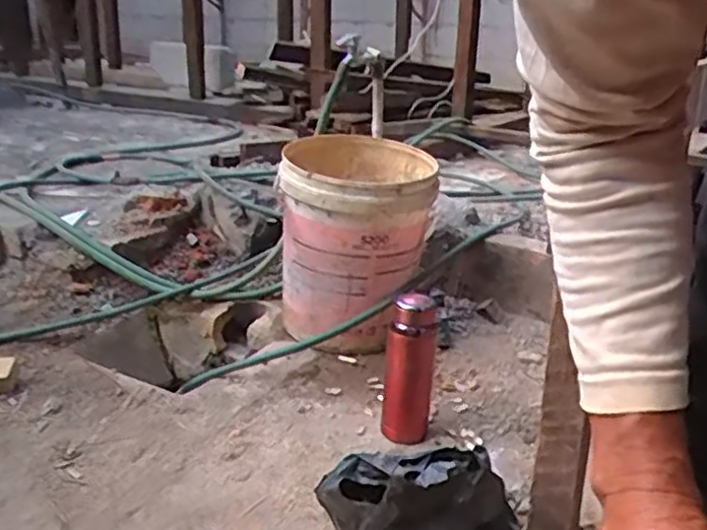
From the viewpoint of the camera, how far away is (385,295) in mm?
1358

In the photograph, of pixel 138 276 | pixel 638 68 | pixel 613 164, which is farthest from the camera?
pixel 138 276

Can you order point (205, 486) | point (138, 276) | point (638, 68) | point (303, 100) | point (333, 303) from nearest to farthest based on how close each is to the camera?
point (638, 68)
point (205, 486)
point (333, 303)
point (138, 276)
point (303, 100)

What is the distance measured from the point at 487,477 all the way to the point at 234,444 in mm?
470

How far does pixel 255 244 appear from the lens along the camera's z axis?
1823 mm

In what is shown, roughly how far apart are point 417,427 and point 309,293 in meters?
0.362

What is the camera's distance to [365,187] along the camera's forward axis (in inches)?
49.45

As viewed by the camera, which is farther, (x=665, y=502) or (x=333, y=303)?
(x=333, y=303)

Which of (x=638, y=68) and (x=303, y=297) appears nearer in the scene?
(x=638, y=68)

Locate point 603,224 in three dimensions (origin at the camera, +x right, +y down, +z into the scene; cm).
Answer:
(14.6, -2.4, 41.1)

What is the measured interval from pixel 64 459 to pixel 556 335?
73.3 cm

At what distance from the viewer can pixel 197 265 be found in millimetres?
1700

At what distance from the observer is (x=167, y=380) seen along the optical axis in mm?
1588

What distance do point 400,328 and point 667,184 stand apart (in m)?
0.701

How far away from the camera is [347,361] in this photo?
138.7 cm

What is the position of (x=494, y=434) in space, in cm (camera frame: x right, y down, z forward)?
(23.4, 28.2, 116.7)

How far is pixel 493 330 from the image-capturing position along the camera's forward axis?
1.482 metres

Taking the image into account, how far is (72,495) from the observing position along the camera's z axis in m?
0.976

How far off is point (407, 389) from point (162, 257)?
0.823m

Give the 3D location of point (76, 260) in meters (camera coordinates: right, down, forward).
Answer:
(-0.633, -0.010, 1.608)

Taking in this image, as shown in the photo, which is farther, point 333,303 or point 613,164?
point 333,303

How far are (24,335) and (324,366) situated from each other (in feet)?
2.005

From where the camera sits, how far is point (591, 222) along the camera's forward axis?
1.354ft
